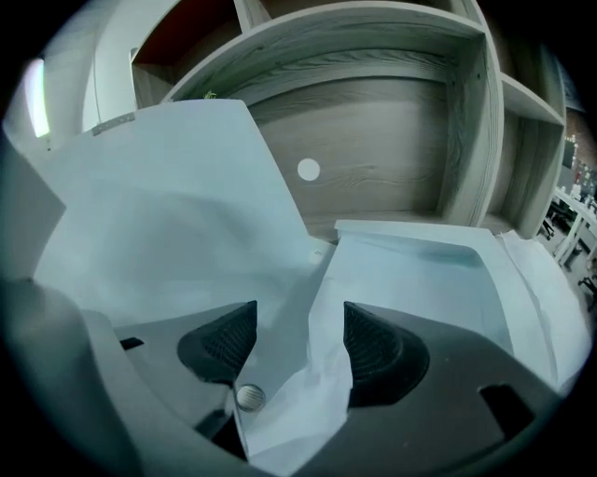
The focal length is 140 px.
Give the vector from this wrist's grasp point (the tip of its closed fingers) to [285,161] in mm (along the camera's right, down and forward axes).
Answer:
(-23, -218, 185)

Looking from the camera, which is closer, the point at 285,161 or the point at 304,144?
the point at 304,144

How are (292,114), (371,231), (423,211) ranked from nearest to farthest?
1. (371,231)
2. (292,114)
3. (423,211)

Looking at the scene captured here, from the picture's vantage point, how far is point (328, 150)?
25.6cm

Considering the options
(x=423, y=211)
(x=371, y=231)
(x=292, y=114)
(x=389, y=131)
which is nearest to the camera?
(x=371, y=231)

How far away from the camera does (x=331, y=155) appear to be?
0.26m

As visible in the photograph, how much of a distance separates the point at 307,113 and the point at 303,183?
0.483ft

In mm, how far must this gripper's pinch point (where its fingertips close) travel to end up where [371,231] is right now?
134

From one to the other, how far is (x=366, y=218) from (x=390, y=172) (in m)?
0.11

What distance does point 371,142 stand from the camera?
0.22m

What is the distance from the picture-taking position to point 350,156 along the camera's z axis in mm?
252

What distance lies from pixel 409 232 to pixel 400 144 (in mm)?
187

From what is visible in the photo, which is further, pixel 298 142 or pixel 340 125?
pixel 298 142

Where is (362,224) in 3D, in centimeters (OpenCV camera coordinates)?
(8.6, -1.5, 18.2)

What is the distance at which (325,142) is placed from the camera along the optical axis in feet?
0.81

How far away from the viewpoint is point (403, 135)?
0.20 meters

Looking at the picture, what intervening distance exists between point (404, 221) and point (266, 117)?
361 mm

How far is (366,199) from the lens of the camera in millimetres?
295

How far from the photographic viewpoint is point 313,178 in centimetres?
30.0

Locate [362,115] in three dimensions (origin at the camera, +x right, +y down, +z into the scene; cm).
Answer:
(11.6, -22.1, 19.7)

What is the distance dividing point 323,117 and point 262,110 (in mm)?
126

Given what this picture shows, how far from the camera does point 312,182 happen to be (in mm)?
305

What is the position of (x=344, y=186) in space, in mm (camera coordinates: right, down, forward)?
(100, -108, 293)

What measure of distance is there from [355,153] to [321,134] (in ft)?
0.25

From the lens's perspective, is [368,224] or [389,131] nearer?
[368,224]

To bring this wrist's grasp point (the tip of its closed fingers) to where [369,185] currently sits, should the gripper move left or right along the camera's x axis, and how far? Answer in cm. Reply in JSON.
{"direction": "right", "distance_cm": 15.9}
